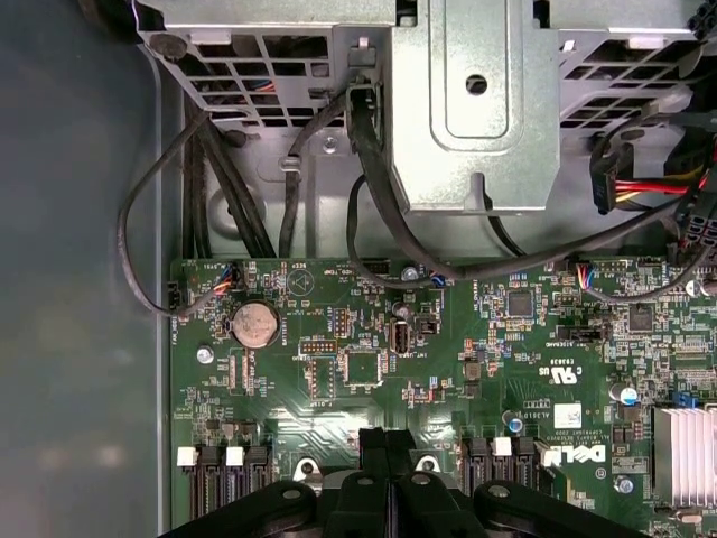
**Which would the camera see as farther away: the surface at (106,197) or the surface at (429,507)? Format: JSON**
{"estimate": "surface at (106,197)"}

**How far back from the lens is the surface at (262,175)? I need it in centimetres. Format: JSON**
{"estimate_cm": 22.2}

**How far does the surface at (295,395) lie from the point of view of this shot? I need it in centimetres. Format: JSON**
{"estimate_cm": 20.4}

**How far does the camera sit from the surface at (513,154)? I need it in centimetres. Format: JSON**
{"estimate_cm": 12.5}

